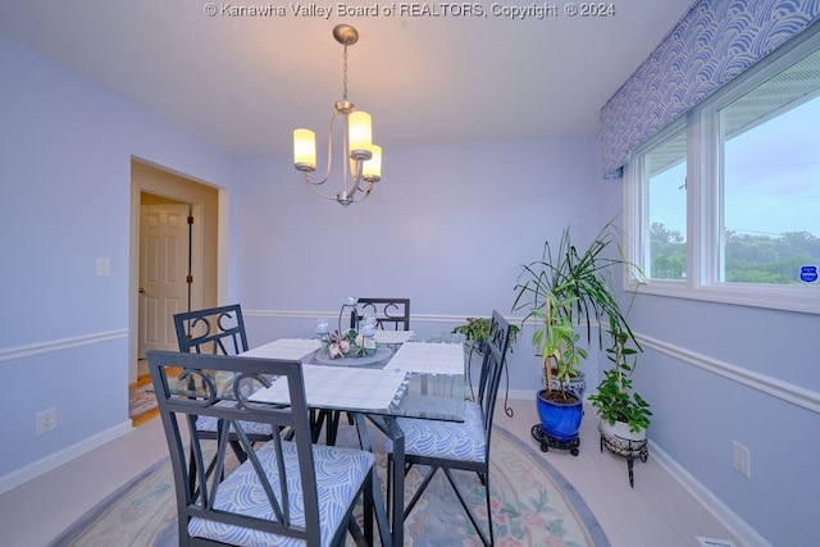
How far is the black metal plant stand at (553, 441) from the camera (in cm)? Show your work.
Endpoints: (531, 435), (579, 448)
Physical size ~ 32.1 cm
Size in the image = sqrt((579 - 531)**2 + (448 - 435)**2) = 50 px
Focal length ~ 300 px
Depth = focal length * physical size / size in the image = 300 * 32.1 / 50 = 192.6 cm
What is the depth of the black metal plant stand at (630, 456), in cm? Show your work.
Endpoints: (632, 440), (632, 487)
Physical size ~ 27.3 cm
Size in the image = 487 - 440 = 47 px
Depth = focal length * physical size / size in the image = 300 * 27.3 / 47 = 174.3 cm
